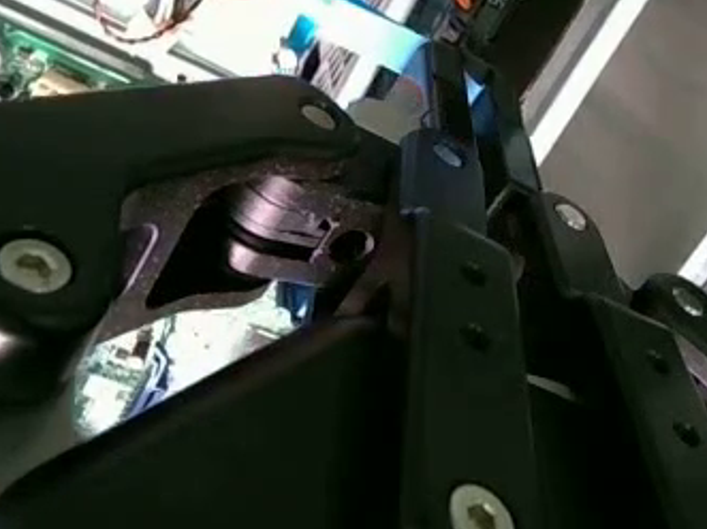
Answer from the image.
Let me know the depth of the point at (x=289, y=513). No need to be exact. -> 7 centimetres
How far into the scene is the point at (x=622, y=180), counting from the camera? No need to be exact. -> 25 centimetres
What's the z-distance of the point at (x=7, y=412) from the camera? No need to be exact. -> 7 centimetres
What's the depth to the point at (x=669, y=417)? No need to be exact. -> 9 centimetres
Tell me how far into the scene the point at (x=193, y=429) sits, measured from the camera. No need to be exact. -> 7 centimetres
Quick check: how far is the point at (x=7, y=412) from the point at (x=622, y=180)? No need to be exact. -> 22 centimetres
